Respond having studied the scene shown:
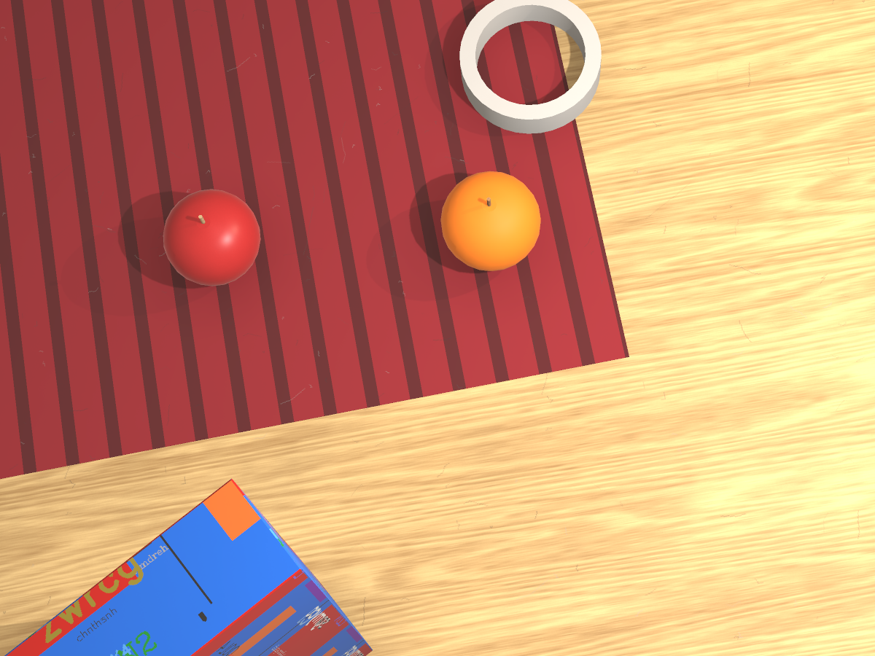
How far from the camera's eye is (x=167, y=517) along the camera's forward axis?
3.708 feet

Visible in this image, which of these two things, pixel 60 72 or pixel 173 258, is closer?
pixel 173 258

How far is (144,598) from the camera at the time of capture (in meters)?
0.78

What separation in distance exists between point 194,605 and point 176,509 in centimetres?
35.5

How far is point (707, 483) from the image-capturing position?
111.4 centimetres

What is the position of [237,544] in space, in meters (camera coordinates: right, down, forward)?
(-0.092, 0.100, 0.789)

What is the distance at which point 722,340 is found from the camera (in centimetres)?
114.2

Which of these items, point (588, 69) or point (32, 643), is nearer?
point (32, 643)

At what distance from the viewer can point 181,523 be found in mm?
793

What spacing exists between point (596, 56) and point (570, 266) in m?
0.15

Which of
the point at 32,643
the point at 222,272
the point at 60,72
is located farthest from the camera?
the point at 60,72

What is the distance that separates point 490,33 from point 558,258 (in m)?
0.17

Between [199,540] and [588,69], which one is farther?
[588,69]

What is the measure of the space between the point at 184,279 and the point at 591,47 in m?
0.32

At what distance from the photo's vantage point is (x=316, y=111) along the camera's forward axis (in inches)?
47.59

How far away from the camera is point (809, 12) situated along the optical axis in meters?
1.21

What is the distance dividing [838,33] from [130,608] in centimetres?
68.1

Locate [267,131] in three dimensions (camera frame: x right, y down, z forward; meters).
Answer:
(-0.119, -0.138, 1.207)

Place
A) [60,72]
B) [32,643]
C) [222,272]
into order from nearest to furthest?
[32,643]
[222,272]
[60,72]

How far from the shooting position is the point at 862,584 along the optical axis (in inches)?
42.88

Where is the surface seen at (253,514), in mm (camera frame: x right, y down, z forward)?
(-85, 86, 792)

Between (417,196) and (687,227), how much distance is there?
0.19 metres

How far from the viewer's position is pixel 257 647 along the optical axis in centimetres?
85.4
